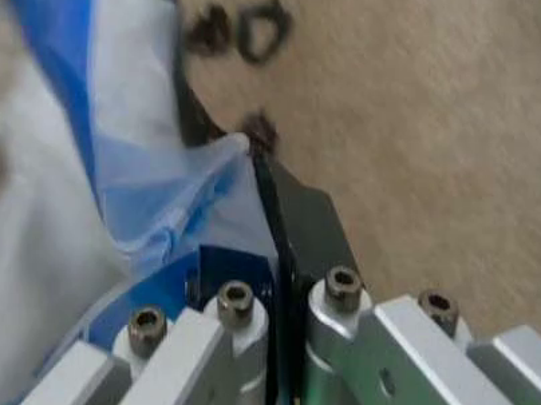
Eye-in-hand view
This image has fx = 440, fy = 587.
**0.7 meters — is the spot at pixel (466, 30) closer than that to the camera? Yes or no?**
yes

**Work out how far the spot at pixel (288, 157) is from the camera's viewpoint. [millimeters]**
about 462 millimeters

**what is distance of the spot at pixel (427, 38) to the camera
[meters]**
about 0.473 meters

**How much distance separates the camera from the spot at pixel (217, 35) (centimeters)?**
about 51.8 centimeters

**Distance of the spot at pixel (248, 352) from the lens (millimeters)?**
about 89 millimeters

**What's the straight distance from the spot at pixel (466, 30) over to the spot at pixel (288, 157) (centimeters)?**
about 20.4 centimeters

